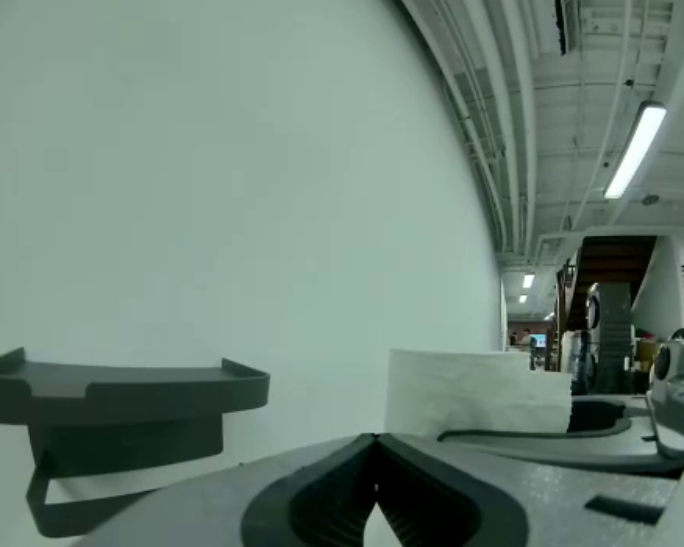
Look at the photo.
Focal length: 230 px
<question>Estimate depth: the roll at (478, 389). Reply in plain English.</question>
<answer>About 8.7 cm.</answer>
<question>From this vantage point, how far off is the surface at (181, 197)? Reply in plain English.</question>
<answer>Maybe 19.9 cm.</answer>
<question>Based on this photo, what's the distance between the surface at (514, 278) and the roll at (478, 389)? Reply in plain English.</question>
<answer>I'd say 529.6 cm.</answer>
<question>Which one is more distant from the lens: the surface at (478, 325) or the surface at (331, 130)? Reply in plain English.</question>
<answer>Probably the surface at (478, 325).</answer>
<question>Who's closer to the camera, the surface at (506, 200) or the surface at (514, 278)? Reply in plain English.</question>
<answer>It looks like the surface at (506, 200) is nearer.</answer>
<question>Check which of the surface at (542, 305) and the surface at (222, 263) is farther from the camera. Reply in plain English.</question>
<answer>The surface at (542, 305) lies farther out.</answer>
